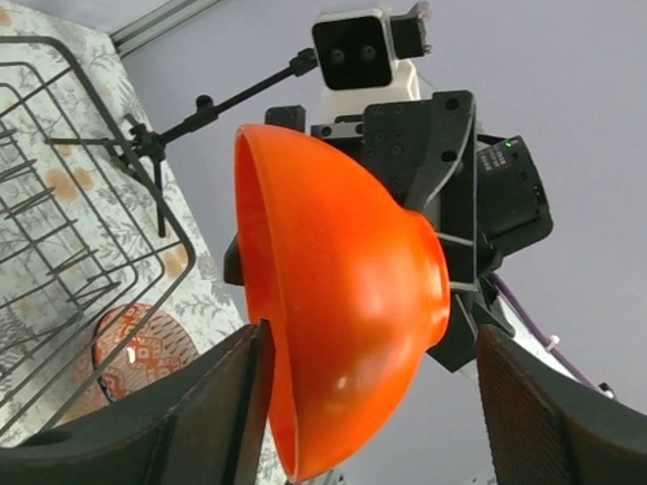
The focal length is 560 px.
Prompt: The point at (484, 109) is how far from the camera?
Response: 31.9in.

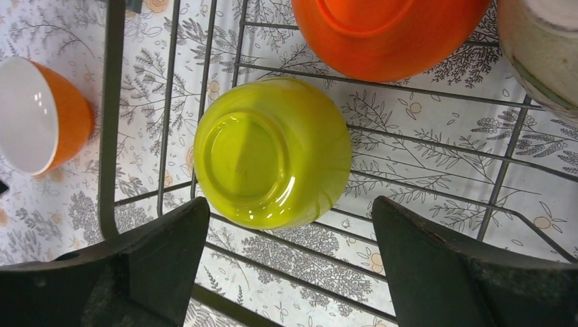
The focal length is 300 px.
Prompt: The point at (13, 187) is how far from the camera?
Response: 16.7in.

